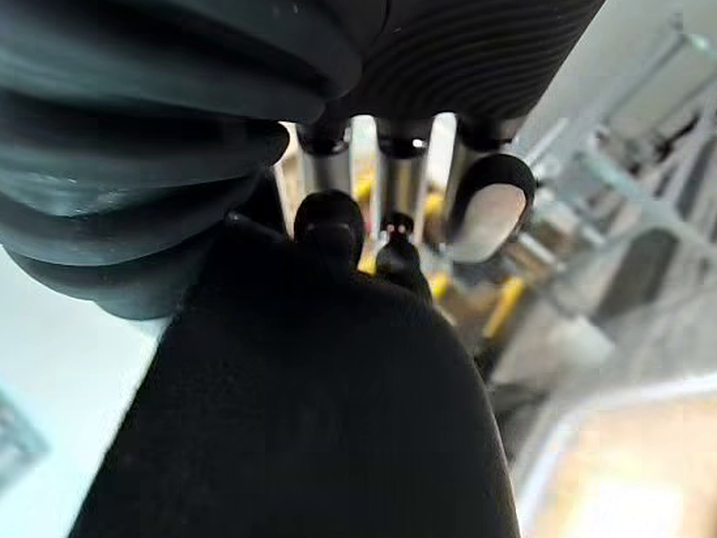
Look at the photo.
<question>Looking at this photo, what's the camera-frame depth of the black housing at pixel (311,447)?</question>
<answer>Roughly 4.9 cm.</answer>
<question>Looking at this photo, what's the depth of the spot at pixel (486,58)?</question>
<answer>Roughly 7.5 cm.</answer>
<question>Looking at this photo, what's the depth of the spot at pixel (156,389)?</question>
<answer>Roughly 5.0 cm.</answer>
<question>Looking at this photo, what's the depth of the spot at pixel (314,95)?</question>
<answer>Roughly 6.5 cm.</answer>
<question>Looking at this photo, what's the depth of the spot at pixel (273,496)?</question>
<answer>Roughly 4.4 cm.</answer>
